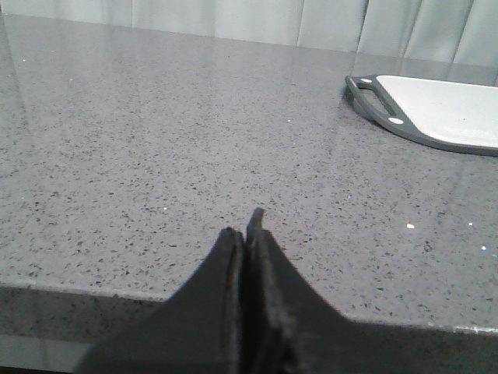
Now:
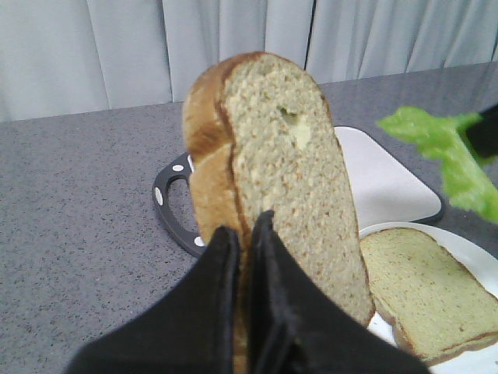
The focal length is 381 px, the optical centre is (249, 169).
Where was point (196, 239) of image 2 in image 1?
[391, 119]
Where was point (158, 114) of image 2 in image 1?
[342, 55]
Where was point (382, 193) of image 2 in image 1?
out of view
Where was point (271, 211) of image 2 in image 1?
out of view
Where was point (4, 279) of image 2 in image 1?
[207, 101]
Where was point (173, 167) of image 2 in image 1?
[362, 80]
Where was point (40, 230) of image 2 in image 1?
[237, 87]
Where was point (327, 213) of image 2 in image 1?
out of view
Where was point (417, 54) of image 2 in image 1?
out of view
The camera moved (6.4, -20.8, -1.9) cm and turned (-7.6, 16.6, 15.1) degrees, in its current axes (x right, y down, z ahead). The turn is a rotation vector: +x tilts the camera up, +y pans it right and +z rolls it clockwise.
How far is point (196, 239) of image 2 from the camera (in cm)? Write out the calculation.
Match in image 1: (391, 119)
Lens distortion: small
Without the rotation = (391, 119) rotated by (7.6, -16.6, -15.1) degrees = (254, 50)
Shift in y = 50 - 239 = -189 px
Pixels from centre = 50 - 169 = -119 px
Depth = (focal length · move down - pixels from centre · move ahead) / shift = (381 · (-20.8) - (-119) · (-1.9)) / (-189) = (-7924.8 - 226.1) / (-189) = -8150.9 / (-189) = 43.1 cm
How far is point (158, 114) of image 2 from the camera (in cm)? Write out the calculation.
Match in image 1: (342, 55)
Lens distortion: small
Without the rotation = (342, 55) rotated by (7.6, -16.6, -15.1) degrees = (192, -7)
Shift in y = -7 - 114 = -121 px
Pixels from centre = -7 - 169 = -176 px
Depth = (focal length · move down - pixels from centre · move ahead) / shift = (381 · (-20.8) - (-176) · (-1.9)) / (-121) = (-7924.8 - 334.4) / (-121) = -8259.2 / (-121) = 68.3 cm
